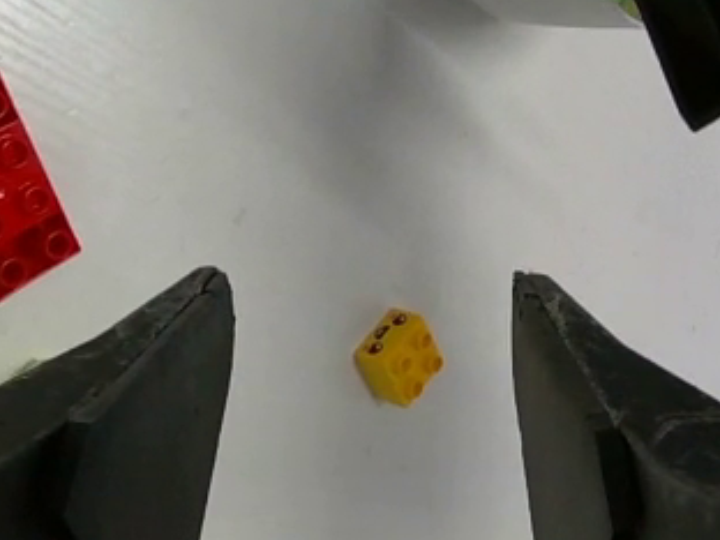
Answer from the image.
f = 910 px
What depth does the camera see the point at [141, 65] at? Around 31.7 centimetres
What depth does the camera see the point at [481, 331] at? Around 49.1 centimetres
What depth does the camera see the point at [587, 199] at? Around 54.9 centimetres
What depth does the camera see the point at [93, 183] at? Around 31.2 centimetres
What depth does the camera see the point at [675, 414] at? Around 8.6 centimetres
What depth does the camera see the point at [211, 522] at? Around 37.9 centimetres
